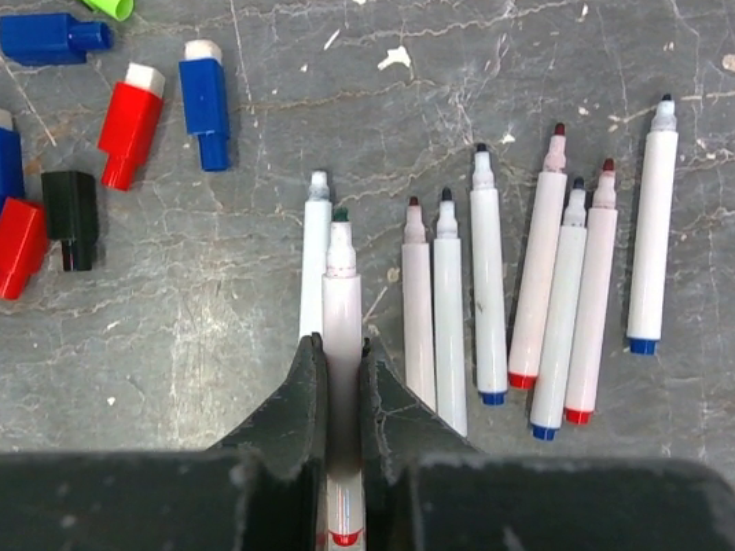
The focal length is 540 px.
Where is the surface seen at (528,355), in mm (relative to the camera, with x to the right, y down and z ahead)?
(52, 26, 175)

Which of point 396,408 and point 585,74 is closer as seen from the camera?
point 396,408

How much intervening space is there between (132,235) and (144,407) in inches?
2.40

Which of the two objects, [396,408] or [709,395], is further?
[709,395]

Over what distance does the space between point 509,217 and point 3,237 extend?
16.8 cm

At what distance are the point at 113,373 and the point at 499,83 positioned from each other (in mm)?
167

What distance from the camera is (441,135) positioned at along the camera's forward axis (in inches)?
7.20

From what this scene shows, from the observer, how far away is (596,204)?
176 mm

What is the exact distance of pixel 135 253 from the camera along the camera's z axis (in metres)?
0.185

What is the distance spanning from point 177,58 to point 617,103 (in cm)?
14.9

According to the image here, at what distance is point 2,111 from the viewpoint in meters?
0.178

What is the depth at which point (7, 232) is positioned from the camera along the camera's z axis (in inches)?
6.80

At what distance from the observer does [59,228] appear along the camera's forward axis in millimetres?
173

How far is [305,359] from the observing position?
12.2 centimetres

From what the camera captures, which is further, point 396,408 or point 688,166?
point 688,166

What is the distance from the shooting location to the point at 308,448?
7.5cm

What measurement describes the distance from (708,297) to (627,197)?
4.4 cm

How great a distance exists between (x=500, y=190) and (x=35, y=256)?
16.0cm

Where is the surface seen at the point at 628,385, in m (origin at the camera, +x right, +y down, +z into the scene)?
(0.089, 0.038, 0.184)

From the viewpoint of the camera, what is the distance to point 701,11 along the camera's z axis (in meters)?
0.180

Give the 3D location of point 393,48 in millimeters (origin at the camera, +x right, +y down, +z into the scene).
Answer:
(9, -76, 182)
